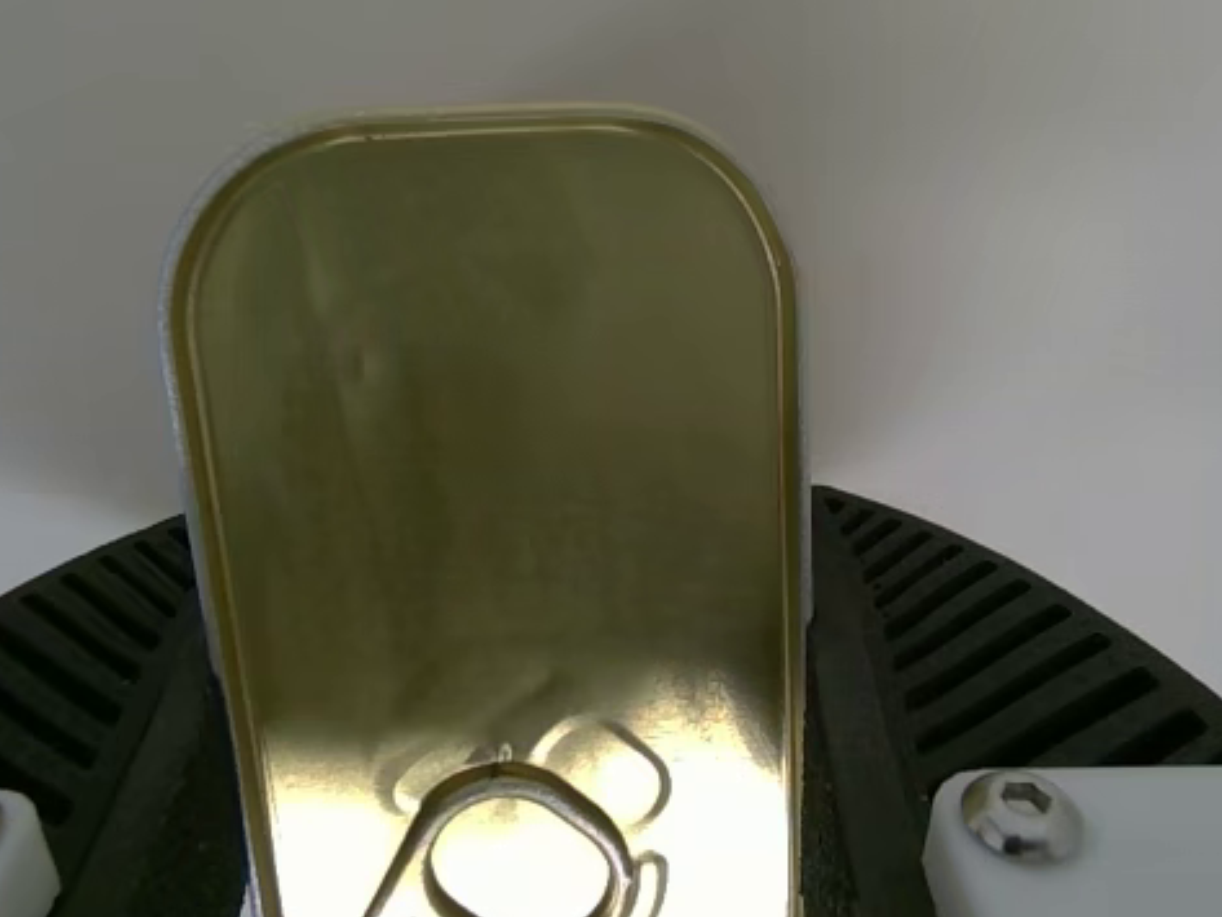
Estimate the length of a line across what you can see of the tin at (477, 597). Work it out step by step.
True size ≈ 5.2 cm
Edges: (205, 610), (796, 583)
Apparent size = √((796 − 205)² + (610 − 583)²) = 592 px
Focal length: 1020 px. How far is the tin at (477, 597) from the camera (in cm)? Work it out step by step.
Depth = focal length × true size / apparent size = 1020 × 5.2 / 592 = 9.0 cm
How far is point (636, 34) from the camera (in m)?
0.132
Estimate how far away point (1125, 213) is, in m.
0.145
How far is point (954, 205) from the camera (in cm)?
14.2
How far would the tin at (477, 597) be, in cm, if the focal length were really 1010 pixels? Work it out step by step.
Depth = focal length × true size / apparent size = 1010 × 5.2 / 592 = 8.9 cm
